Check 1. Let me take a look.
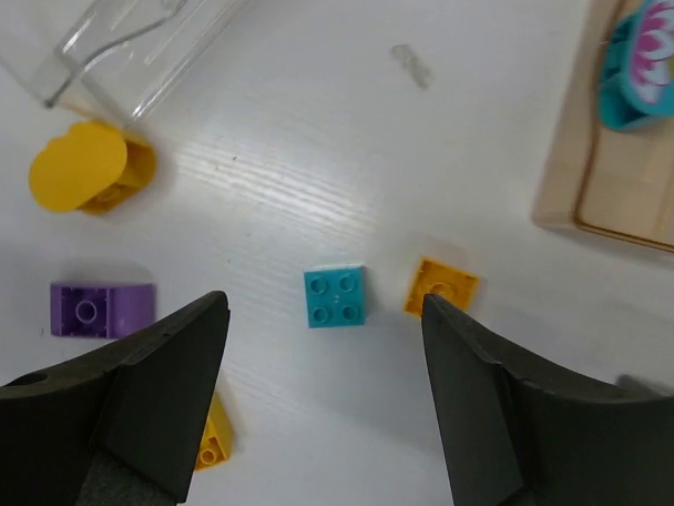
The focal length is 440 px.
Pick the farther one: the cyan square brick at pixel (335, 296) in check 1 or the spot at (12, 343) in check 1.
the spot at (12, 343) in check 1
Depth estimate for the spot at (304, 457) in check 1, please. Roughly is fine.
around 264 mm
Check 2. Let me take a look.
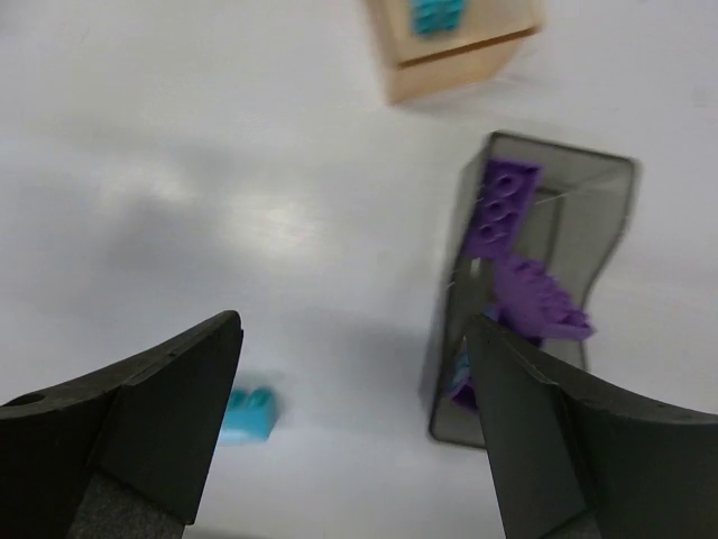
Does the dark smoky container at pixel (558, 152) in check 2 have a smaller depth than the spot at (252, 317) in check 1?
yes
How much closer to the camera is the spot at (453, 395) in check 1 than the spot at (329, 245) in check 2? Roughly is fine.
176 mm
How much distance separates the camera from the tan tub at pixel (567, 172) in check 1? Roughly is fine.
around 239 mm
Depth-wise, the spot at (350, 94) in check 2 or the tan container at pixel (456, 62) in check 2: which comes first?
the tan container at pixel (456, 62) in check 2
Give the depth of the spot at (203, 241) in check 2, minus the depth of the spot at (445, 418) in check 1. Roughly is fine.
162 mm
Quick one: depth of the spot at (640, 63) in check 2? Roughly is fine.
around 286 mm
